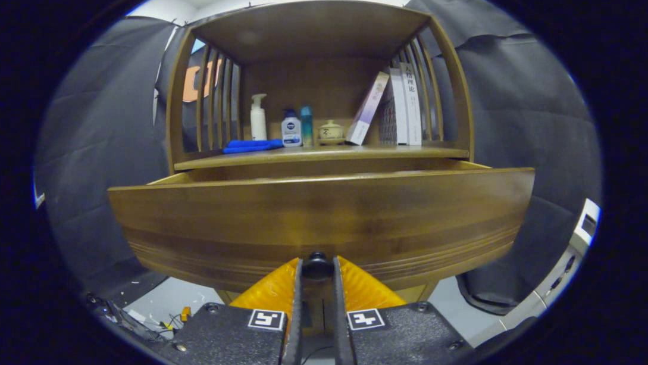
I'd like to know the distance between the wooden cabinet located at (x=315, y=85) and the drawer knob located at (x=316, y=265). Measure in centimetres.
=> 62.2cm.
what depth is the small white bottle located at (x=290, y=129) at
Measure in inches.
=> 22.4in.
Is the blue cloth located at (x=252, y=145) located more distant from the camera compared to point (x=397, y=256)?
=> Yep.
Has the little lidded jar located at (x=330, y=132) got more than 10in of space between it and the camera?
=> Yep.
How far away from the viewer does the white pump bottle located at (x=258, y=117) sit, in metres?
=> 0.523m.
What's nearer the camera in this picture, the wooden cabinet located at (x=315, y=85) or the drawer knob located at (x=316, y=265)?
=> The drawer knob.
